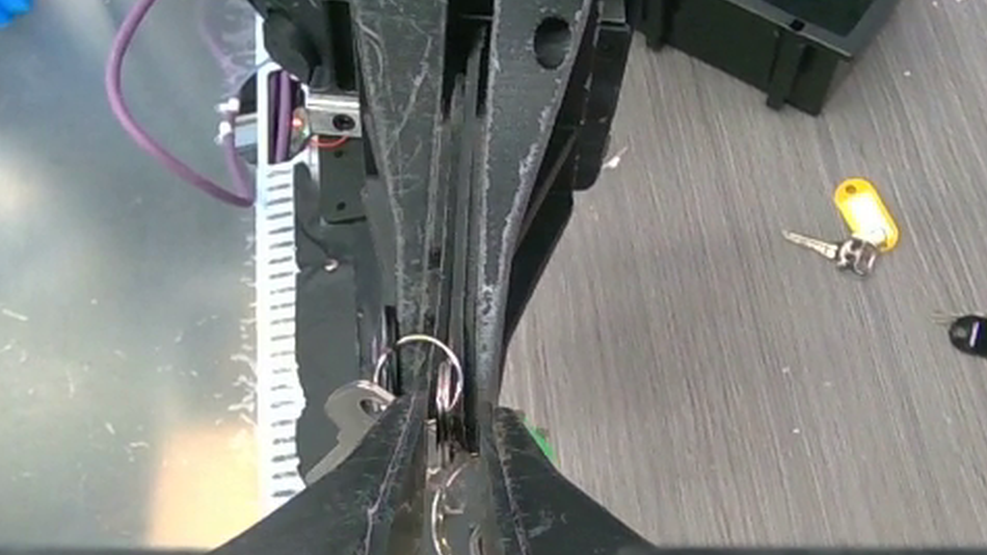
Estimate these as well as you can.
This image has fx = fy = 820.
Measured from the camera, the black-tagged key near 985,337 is 0.44 m away.
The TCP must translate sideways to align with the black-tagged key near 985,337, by 0.28 m right.
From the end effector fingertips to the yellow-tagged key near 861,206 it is 0.41 m.
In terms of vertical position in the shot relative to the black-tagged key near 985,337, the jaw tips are further down.
